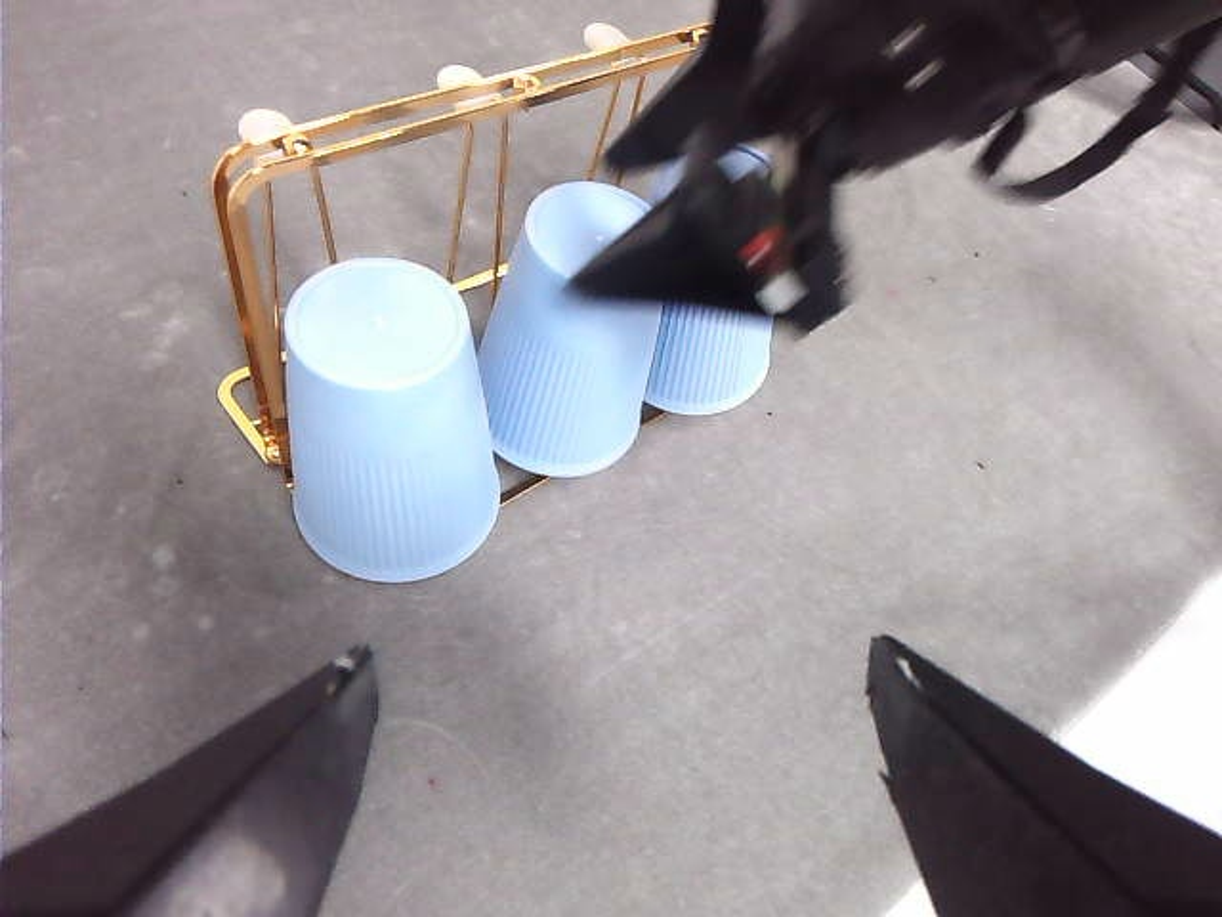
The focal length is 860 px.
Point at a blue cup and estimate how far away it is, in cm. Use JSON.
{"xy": [396, 488], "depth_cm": 30.8}
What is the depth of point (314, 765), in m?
0.101
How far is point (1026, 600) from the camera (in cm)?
46.2
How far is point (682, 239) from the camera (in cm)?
28.3
